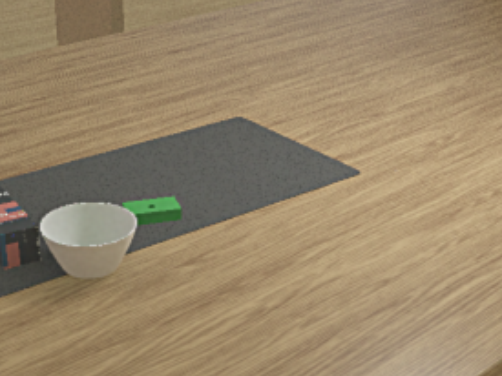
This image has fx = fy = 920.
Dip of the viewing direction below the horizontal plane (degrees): 25°
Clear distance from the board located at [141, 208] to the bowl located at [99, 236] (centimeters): 5.3 cm
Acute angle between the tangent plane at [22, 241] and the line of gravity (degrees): 0°
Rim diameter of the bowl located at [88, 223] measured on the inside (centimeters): 9.9 cm
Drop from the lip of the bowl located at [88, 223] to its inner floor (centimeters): 4.7 cm
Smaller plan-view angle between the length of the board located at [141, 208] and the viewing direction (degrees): 69°
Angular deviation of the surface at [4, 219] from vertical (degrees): 89°
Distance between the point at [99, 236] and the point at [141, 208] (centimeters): 8.0 cm
